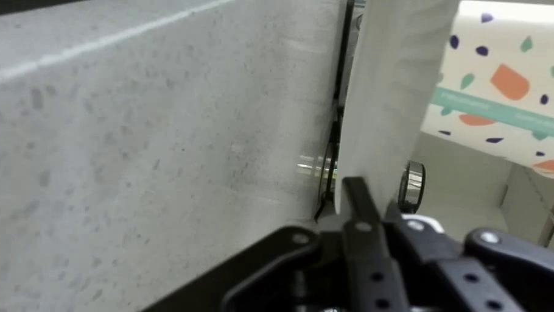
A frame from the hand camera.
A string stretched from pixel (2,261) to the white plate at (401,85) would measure 117 mm.
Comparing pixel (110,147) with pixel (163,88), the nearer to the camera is pixel (110,147).
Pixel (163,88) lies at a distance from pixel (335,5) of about 597 mm.
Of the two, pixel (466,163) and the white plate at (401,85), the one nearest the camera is the white plate at (401,85).
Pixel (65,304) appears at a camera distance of 111 mm.
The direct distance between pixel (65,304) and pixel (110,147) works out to 41 mm.
